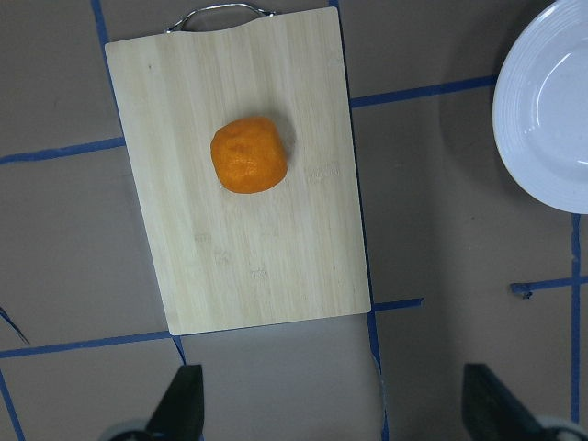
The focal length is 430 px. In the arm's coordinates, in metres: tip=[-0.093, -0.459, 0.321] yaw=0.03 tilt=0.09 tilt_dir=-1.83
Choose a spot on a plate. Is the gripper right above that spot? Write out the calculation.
Plate: at (539, 112)
Where the gripper would land: (316, 217)
Gap right in the image ≈ 0.230 m
Gap up in the image ≈ 0.106 m
Image right, in the arm's axes = (cos(yaw), sin(yaw)) = (cos(0.03), sin(0.03)) = (1.000, 0.030)
Image up, in the arm's axes = (-sin(yaw), cos(yaw)) = (-0.030, 1.000)
Move = gap right · image right + gap up · image up = 0.230 · (1.000, 0.030) + 0.106 · (-0.030, 1.000) = (0.227, 0.113) m
Target = tip + move = (-0.093, -0.459) + (0.227, 0.113) = (0.134, -0.346) m
Distance to move = √(0.227² + 0.113²) = 0.254 m
Lined up (within 0.02 m)? 0.254 ≥ 0.02, so no
